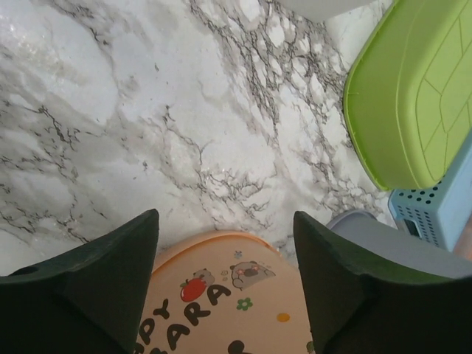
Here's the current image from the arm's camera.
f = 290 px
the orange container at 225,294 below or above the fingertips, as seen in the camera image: Below.
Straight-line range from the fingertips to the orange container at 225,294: 95 millimetres.
